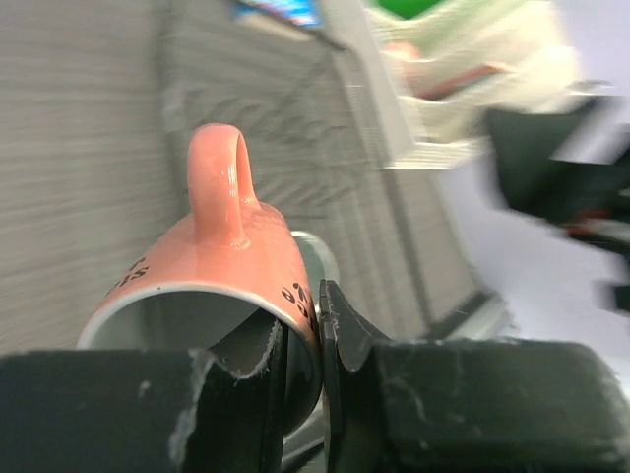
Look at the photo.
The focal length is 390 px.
**Question:** the camera and point 349,232 more than 350 millimeters apart? Yes or no?
**Answer:** yes

**Question:** Give the depth of point 528,175 relative to the camera. In mm, please. Digits only.
**Answer:** 249

**Question:** Depth of point 529,147 from the viewer? In mm, please. Digits only.
**Answer:** 242

**Question:** From the camera, how far is point 276,228? In mm, please. Digits only.
**Answer:** 146

**Question:** What's the depth to point 274,95? In mm, please. Digits only.
**Answer:** 525

**Question:** which is deeper point 560,14 or point 127,46
**Answer:** point 560,14

**Question:** What's the distance between point 560,14 and point 127,46? In mm, please. Digits only.
**Answer:** 688

**Question:** How far is point 349,232 located from point 274,95? In mm, please. Digits only.
**Answer:** 214

